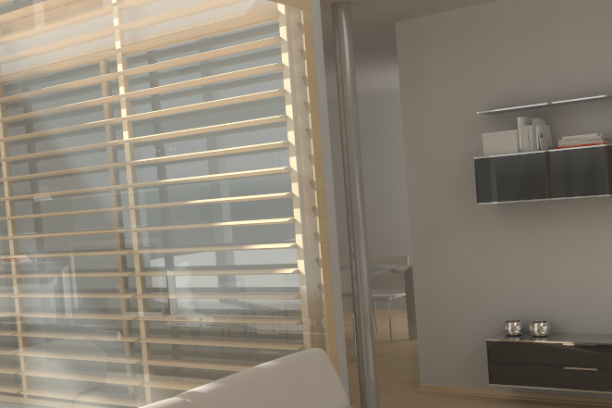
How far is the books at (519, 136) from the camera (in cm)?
532.3
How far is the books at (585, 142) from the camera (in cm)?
509.4
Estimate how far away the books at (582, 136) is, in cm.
509.4
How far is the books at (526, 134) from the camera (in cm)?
531.8
